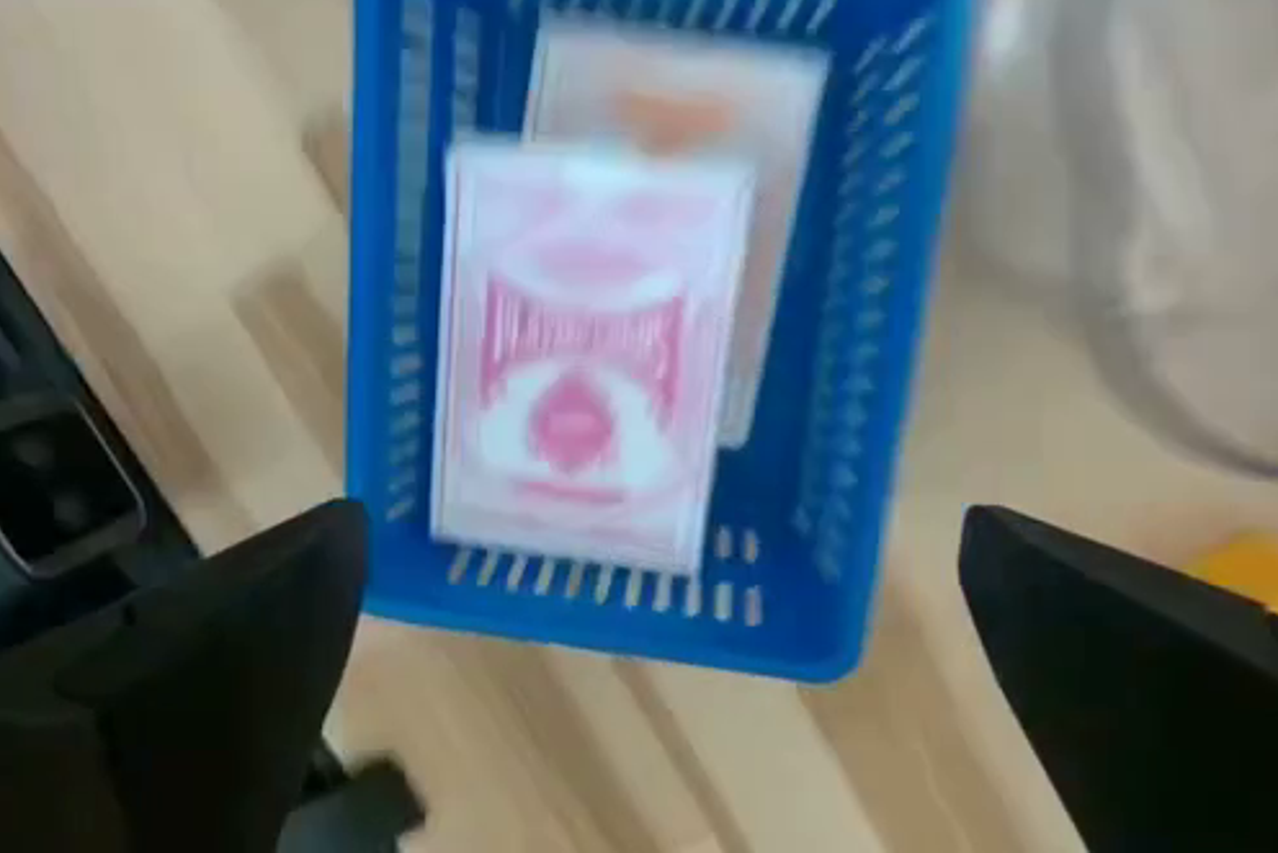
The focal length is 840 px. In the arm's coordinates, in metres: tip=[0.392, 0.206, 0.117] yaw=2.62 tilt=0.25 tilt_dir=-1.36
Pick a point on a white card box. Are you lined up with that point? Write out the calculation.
White card box: pixel (591, 377)
Going straight down, the gripper lands at: (698, 421)
Error right in the picture ≈ -0.024 m
Error up in the picture ≈ 0.009 m
Picture right, in the arm's axes = (cos(yaw), sin(yaw)) = (cos(2.62), sin(2.62)) = (-0.867, 0.498)
Picture up, in the arm's axes = (-sin(yaw), cos(yaw)) = (-0.498, -0.867)
Move = error right · picture right + error up · picture up = -0.024 · (-0.867, 0.498) + 0.009 · (-0.498, -0.867) = (0.016, -0.020) m
Goal = tip + move = (0.392, 0.206) + (0.016, -0.020) = (0.408, 0.186) m
Length of the move = √(0.016² + (-0.020)²) = 0.026 m
Lined up (within 0.02 m)? 0.026 ≥ 0.02, so no
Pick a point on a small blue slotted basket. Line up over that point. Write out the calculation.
Small blue slotted basket: pixel (885, 313)
Going straight down, the gripper lands at: (698, 421)
Error right in the picture ≈ 0.035 m
Error up in the picture ≈ 0.025 m
Picture right, in the arm's axes = (cos(yaw), sin(yaw)) = (cos(2.62), sin(2.62)) = (-0.867, 0.498)
Picture up, in the arm's axes = (-sin(yaw), cos(yaw)) = (-0.498, -0.867)
Move = error right · picture right + error up · picture up = 0.035 · (-0.867, 0.498) + 0.025 · (-0.498, -0.867) = (-0.043, -0.004) m
Goal = tip + move = (0.392, 0.206) + (-0.043, -0.004) = (0.349, 0.202) m
Length of the move = √((-0.043)² + (-0.004)²) = 0.043 m
Lined up to begin with (within 0.02 m)? 0.043 ≥ 0.02, so no
